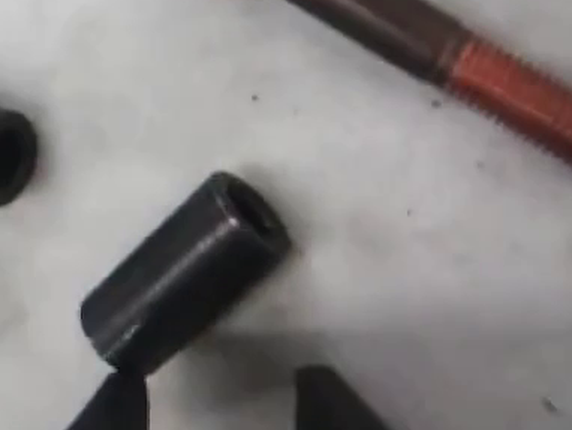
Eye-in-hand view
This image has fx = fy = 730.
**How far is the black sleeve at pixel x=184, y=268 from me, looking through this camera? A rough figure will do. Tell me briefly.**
114 mm, roughly.

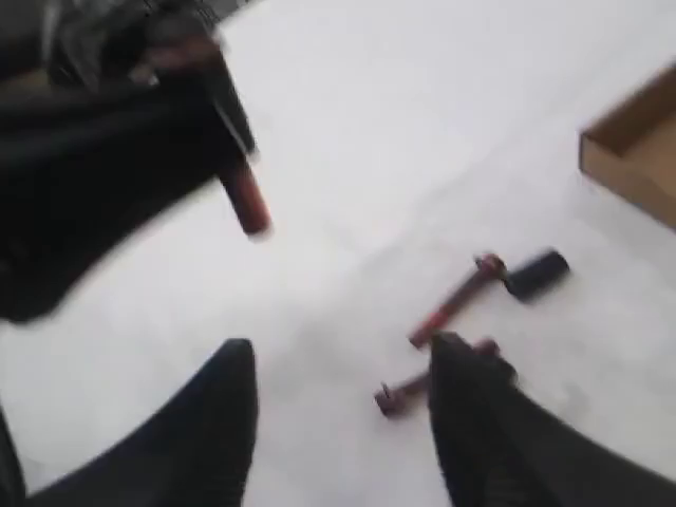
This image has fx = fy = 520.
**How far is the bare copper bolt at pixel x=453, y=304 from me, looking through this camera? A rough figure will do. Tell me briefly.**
309 mm, roughly.

